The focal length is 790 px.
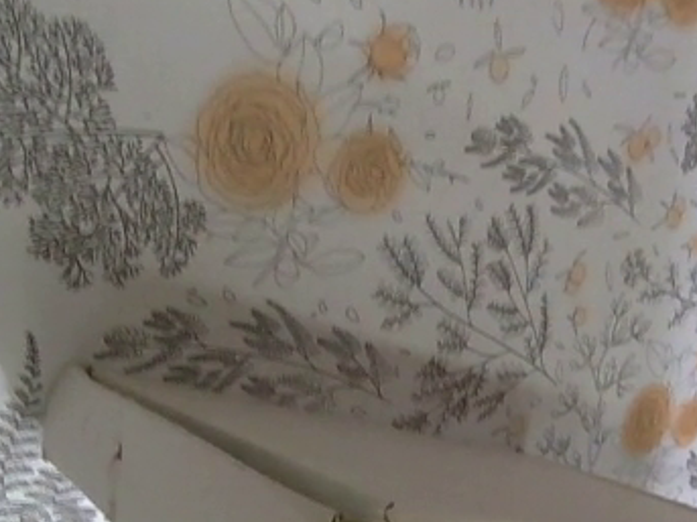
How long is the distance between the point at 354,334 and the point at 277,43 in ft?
0.33

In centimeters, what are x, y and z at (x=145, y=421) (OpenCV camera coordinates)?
(-4.5, 3.5, 17.4)

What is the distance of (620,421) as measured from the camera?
1.236 ft

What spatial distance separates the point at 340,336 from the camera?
0.27m

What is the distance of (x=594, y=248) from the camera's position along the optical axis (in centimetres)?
33.6

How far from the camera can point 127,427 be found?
7.05 inches

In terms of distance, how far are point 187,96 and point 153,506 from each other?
4.46 inches

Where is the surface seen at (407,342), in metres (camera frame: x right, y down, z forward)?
(0.022, 0.030, 0.288)

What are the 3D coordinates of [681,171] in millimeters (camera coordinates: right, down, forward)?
(152, -41, 359)

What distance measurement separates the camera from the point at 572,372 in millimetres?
346

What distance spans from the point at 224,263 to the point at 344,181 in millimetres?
48

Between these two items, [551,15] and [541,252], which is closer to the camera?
[551,15]

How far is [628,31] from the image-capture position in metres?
0.32

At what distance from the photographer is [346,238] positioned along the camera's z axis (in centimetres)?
26.2

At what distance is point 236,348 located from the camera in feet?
0.81

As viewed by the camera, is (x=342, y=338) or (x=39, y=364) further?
(x=342, y=338)

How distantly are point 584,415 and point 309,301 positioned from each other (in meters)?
0.17

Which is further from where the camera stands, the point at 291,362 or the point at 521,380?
the point at 521,380

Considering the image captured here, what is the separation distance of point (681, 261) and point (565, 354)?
0.275 feet

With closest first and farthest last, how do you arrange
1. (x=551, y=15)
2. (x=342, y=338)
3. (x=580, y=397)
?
1. (x=342, y=338)
2. (x=551, y=15)
3. (x=580, y=397)

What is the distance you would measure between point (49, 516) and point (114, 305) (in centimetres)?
6.4

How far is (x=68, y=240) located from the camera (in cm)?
21.2

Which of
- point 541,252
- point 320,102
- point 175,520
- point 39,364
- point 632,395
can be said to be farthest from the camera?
point 632,395
